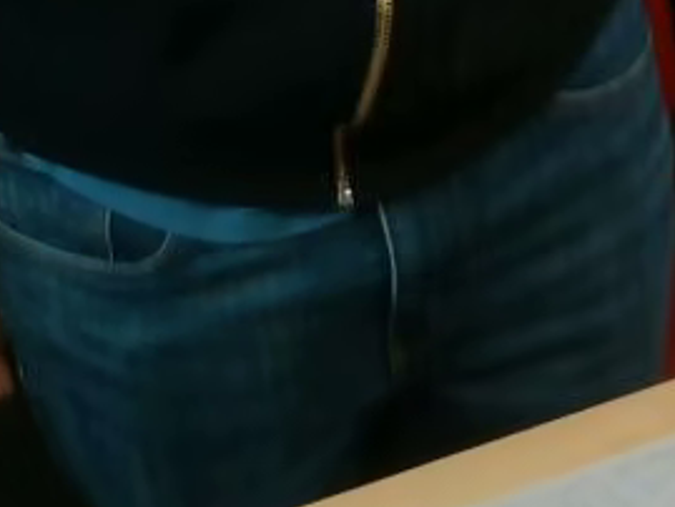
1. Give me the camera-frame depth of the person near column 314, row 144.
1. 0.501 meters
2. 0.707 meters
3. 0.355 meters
2
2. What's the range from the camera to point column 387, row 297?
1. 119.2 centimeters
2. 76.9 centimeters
2
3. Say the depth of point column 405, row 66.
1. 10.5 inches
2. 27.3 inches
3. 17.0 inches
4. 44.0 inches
2
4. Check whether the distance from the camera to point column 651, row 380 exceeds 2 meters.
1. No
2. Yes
1
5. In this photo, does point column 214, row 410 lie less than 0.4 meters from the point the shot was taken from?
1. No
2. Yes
1
